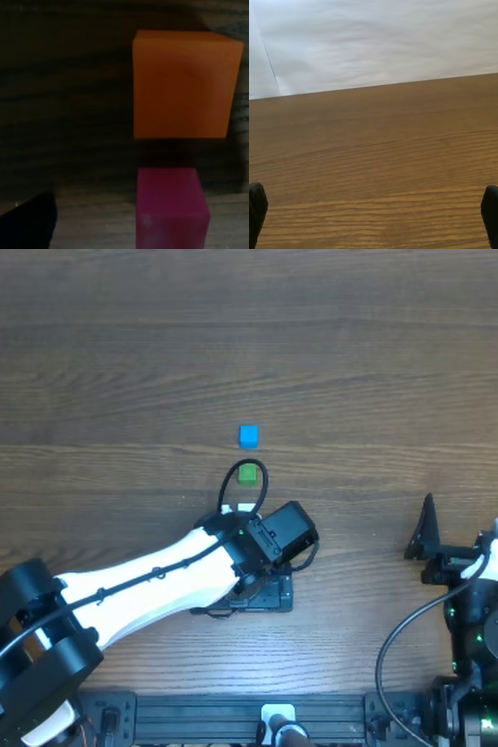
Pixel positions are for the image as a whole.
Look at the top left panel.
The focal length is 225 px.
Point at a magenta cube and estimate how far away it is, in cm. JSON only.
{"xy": [171, 207], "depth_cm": 7.9}
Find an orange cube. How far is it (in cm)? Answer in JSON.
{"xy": [185, 82], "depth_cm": 5.5}
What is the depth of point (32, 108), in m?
0.085
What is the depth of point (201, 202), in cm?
8.1
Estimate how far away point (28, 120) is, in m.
0.087
